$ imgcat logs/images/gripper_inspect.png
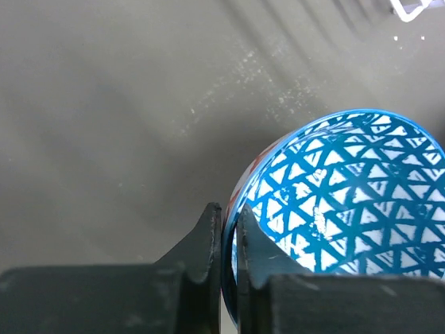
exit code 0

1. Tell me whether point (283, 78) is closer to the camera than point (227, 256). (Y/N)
N
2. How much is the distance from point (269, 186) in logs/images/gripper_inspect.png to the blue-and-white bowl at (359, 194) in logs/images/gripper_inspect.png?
roughly 5.1 cm
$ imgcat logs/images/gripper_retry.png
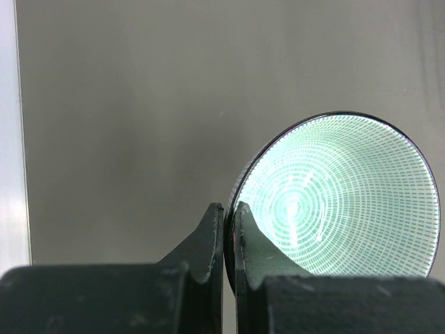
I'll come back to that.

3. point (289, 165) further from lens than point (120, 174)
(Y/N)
N
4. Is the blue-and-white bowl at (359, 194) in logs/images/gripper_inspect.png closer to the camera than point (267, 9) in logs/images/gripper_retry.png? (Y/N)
Y
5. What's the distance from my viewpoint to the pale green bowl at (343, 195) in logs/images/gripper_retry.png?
roughly 17.7 cm
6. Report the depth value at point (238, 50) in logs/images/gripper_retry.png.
roughly 25.1 cm
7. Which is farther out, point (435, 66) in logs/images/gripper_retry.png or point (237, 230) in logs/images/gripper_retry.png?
point (435, 66) in logs/images/gripper_retry.png
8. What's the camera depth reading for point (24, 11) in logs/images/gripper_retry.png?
roughly 21.5 cm
